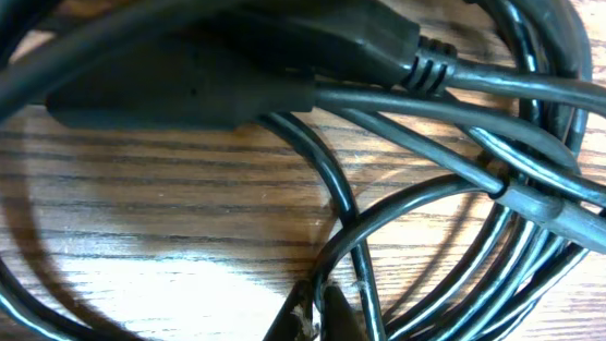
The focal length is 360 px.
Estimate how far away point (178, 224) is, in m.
0.080
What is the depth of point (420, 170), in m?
0.089
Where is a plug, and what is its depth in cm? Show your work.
Location: (179, 84)
Opposite edges: (180, 38), (180, 129)
Size in pixels = 129 − 38 = 91 px
Actual size ≈ 1.4 cm
Distance from the camera = focal length × actual size ÷ size in pixels = 360 × 1.4 ÷ 91 = 5.5 cm
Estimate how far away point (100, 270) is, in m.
0.081
